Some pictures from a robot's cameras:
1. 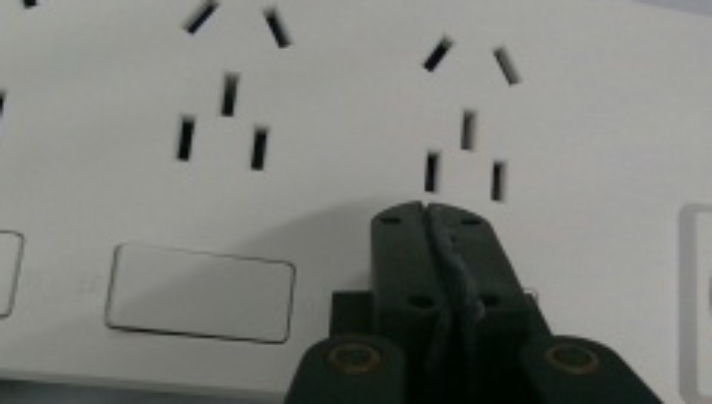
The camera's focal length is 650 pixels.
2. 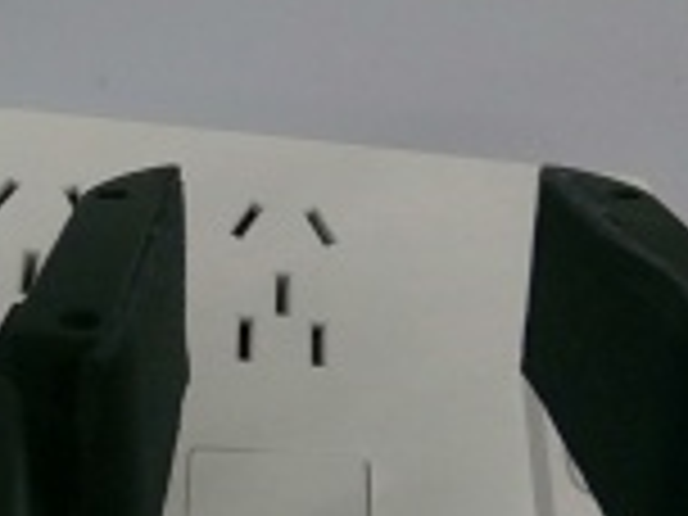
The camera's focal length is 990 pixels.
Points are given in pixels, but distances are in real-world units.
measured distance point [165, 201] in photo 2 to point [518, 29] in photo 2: 7 inches
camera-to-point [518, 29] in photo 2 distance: 10 inches
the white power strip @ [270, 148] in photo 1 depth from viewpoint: 5 inches
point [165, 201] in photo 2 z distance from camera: 4 inches
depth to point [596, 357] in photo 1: 3 inches
